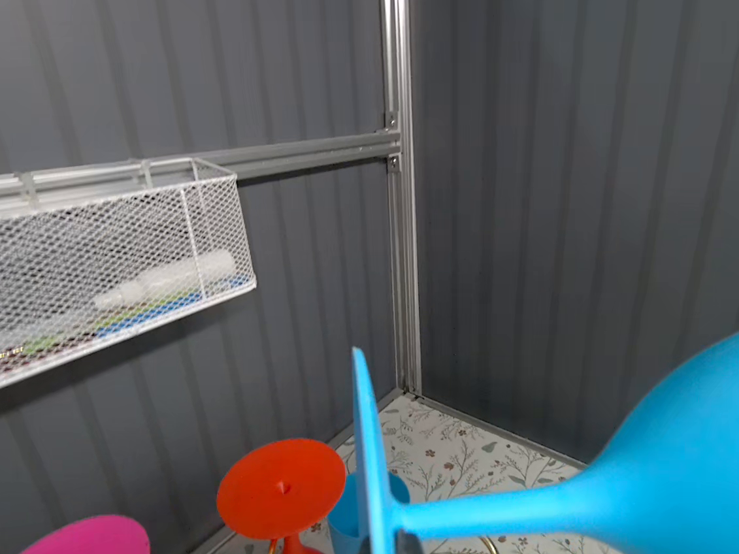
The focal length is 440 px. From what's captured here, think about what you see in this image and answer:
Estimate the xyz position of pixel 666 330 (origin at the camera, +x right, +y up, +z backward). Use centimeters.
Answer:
(40.4, -6.9, -57.7)

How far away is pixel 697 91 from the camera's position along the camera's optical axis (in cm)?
49.6

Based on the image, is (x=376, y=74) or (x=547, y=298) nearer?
(x=547, y=298)

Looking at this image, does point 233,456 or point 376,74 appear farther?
point 376,74

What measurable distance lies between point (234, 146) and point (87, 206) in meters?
0.24

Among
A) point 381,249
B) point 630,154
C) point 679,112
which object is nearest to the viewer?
point 679,112

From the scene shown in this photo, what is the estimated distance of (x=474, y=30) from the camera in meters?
0.65

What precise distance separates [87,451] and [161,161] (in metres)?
0.30

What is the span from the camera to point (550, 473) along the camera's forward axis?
2.095ft

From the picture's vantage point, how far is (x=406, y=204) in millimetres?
800

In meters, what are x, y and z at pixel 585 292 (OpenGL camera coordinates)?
(0.320, -0.023, -0.637)

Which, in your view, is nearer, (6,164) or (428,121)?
(6,164)

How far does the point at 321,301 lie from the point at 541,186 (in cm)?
37.4

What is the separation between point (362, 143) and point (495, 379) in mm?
450

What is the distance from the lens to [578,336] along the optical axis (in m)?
0.66

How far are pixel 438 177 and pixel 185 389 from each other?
1.627 ft

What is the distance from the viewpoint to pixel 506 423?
80.0 centimetres

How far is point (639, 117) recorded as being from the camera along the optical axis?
0.54 m

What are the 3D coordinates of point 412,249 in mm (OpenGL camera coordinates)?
(83, 45, -827)

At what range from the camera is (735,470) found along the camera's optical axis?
0.275ft

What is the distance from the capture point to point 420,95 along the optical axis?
738 mm

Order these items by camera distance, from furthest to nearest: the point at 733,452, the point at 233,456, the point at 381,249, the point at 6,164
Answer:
1. the point at 381,249
2. the point at 233,456
3. the point at 6,164
4. the point at 733,452
